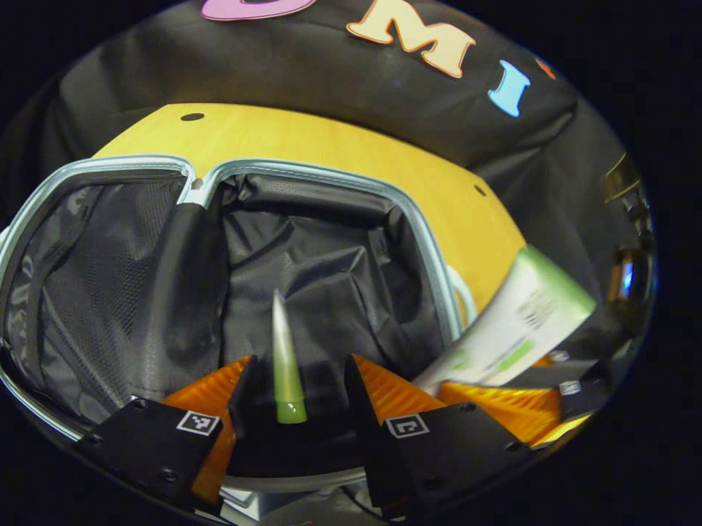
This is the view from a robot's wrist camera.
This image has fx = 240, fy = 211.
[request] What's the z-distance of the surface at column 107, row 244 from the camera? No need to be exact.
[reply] 13 centimetres
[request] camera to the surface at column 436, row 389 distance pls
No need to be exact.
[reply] 12 centimetres
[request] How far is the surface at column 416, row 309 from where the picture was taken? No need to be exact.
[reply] 23 centimetres
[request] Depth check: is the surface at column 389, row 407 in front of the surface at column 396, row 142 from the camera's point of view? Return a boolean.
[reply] True
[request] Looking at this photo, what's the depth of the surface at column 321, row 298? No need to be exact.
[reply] 23 centimetres
